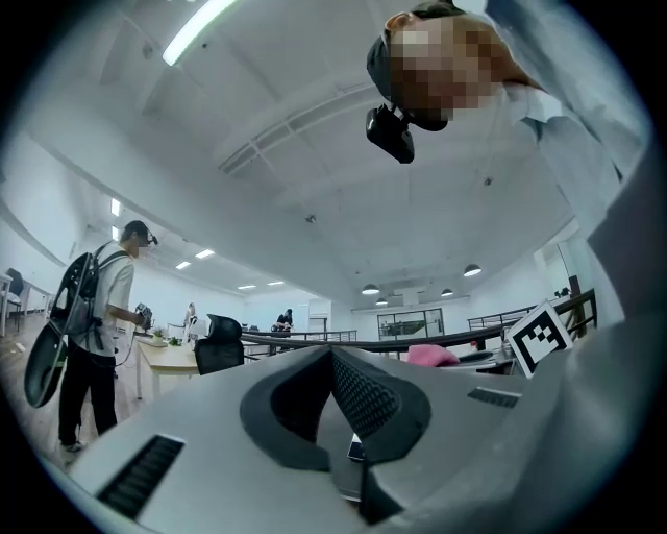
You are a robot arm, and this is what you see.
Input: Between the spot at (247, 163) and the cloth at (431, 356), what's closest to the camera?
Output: The cloth at (431, 356)
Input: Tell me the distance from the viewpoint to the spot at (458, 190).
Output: About 2.68 metres
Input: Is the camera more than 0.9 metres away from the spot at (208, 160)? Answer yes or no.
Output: Yes
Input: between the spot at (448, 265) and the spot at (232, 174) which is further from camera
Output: The spot at (448, 265)
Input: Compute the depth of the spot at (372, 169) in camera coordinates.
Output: About 2.48 metres
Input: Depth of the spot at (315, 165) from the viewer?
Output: About 2.39 metres
